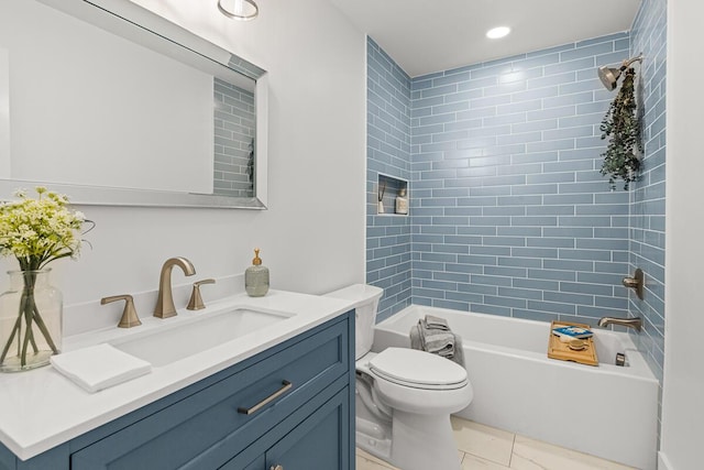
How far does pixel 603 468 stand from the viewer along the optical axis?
6.21ft

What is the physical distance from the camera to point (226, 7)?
4.61 feet

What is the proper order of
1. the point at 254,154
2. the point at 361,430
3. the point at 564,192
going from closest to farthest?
the point at 254,154 → the point at 361,430 → the point at 564,192

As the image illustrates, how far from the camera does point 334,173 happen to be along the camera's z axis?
2.23 meters

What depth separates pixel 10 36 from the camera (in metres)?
0.93

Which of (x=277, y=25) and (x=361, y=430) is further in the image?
(x=361, y=430)

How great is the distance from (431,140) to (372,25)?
1.09 m

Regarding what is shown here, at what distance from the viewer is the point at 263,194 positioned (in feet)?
5.47

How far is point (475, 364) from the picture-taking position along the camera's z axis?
2.31 meters

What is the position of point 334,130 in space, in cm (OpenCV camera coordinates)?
(-10, -64, 223)

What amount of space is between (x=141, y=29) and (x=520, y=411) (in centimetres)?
261

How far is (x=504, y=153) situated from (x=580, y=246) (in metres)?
0.88

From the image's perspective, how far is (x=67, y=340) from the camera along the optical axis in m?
1.01

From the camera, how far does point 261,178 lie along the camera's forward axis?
1.65 metres

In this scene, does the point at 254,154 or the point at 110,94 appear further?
the point at 254,154

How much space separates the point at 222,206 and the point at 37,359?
0.79m

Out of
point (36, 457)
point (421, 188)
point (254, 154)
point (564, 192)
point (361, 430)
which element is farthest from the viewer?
point (421, 188)

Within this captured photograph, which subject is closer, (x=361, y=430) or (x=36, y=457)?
(x=36, y=457)

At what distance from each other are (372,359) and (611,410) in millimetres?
1305

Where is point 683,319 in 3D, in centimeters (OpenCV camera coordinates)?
(134, 34, 148)

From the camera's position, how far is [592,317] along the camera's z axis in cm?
262

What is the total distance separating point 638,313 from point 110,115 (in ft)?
9.36

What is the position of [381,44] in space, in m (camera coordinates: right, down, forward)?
(0.22, -1.41, 2.70)
